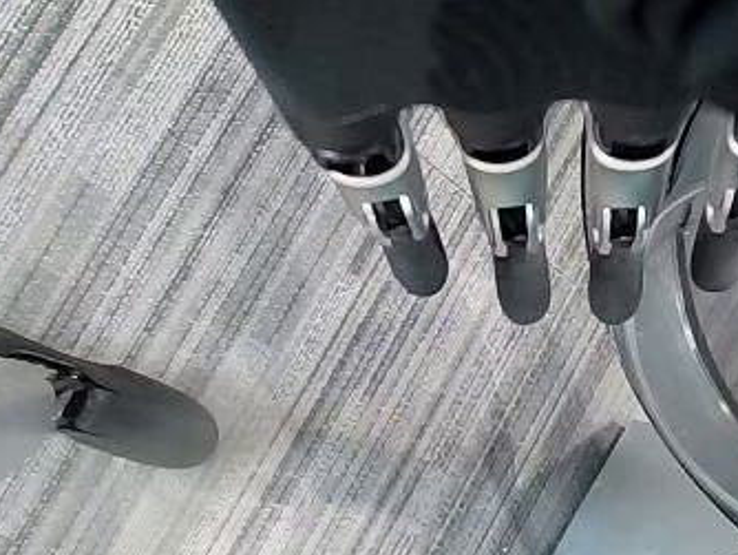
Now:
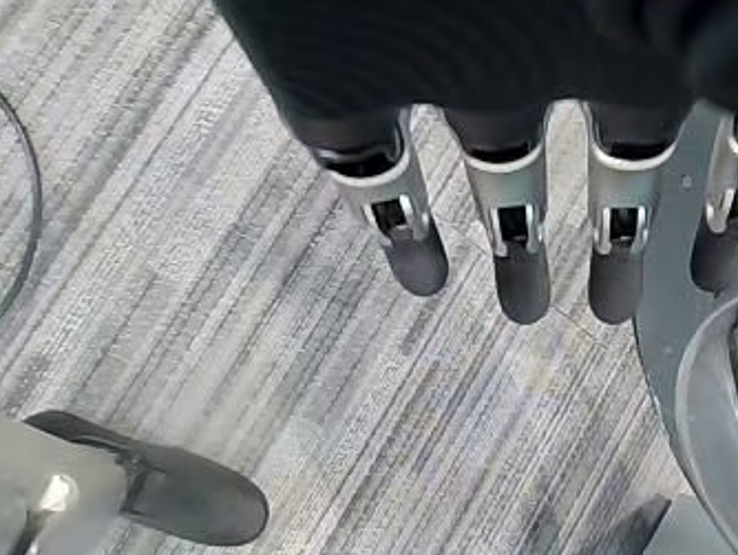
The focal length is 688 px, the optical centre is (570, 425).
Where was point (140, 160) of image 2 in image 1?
[65, 58]
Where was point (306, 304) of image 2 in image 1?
[248, 217]
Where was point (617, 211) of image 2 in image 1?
on the gripper
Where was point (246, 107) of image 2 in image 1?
[178, 3]
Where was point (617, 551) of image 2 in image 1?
[572, 476]
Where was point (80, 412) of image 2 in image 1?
[13, 326]
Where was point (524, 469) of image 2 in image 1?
[479, 395]
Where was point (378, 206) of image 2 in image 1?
on the gripper
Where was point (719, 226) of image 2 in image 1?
on the gripper
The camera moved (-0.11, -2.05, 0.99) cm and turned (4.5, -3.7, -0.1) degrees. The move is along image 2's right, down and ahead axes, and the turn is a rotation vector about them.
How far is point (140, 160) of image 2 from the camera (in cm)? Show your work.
In image 1: (65, 58)
Lens distortion: small
Without the rotation = (65, 58) rotated by (-4.5, 3.7, 0.1) degrees = (147, 138)
Shift in y = 138 - 160 = -22 px
Pixels from centre = 138 - 425 = -287 px
Depth = (focal length × move down - pixels from centre × move ahead) / shift = (688 × (-2.05) - (-287) × 0.99) / (-22) = (-1410.4 - (-284.13)) / (-22) = -1126.27 / (-22) = 51.2 cm
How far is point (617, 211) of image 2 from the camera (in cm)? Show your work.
In image 1: it moves with the camera, so can't triangulate
Depth ≈ 14.1 cm
